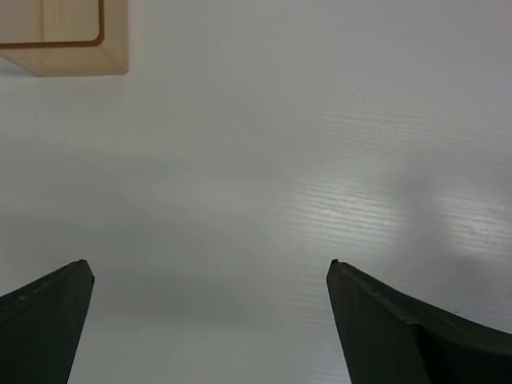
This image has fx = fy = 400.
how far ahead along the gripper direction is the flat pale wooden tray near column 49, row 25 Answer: 0.218 meters
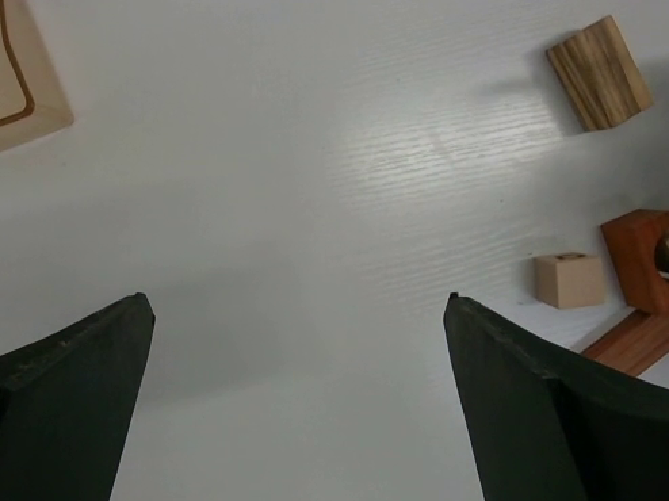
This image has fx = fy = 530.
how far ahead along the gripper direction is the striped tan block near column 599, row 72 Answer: 0.192 meters
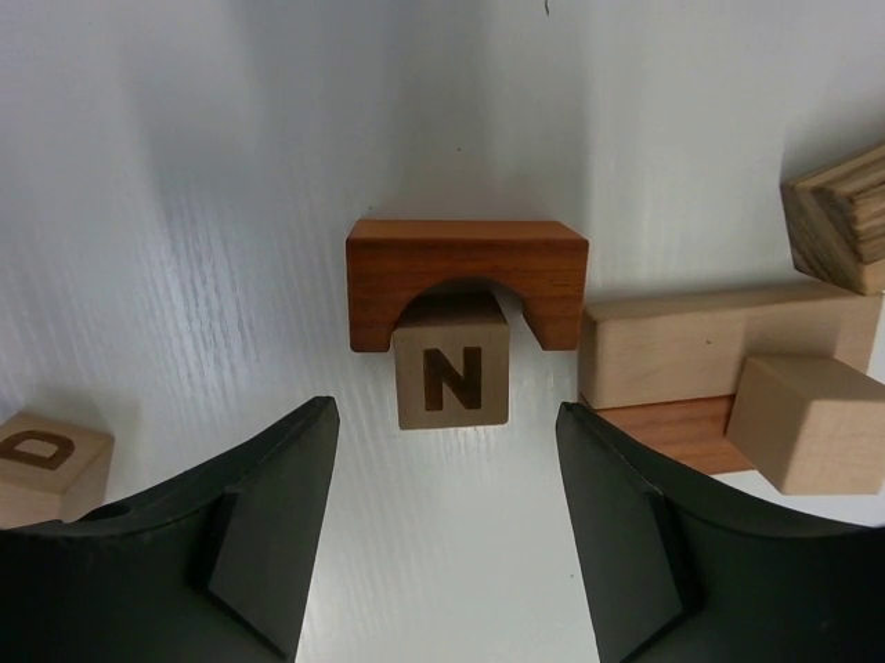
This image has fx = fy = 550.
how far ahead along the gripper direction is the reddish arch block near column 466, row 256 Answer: 0.021 meters
